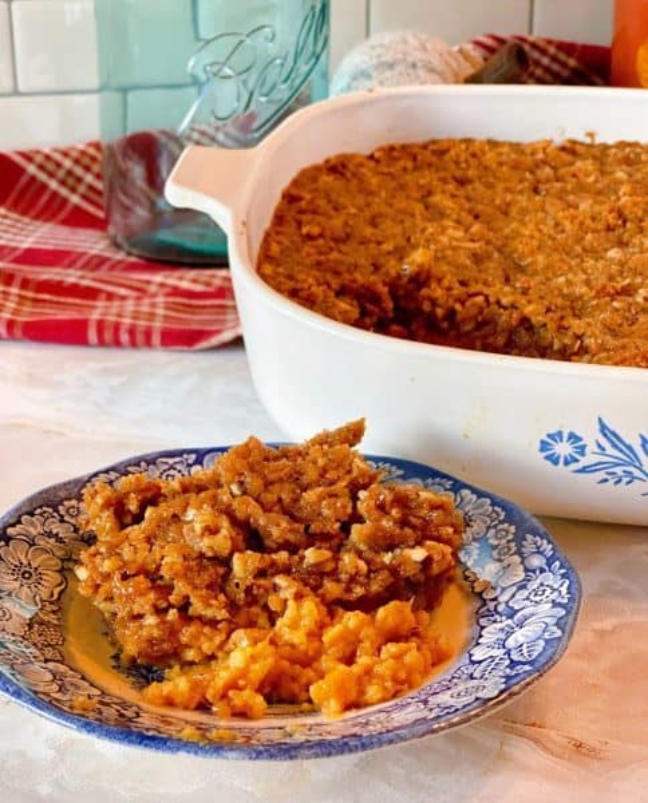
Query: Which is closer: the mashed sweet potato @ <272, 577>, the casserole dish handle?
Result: the mashed sweet potato
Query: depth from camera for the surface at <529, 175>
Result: 68.7 cm
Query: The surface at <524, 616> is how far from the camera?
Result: 45.9 cm
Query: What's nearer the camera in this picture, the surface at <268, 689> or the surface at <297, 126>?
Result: the surface at <268, 689>
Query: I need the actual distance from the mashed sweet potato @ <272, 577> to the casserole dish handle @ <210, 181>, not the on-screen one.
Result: 19.3 cm
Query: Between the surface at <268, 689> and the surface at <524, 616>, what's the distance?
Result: 6.9 cm
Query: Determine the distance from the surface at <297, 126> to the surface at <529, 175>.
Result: 9.2 cm
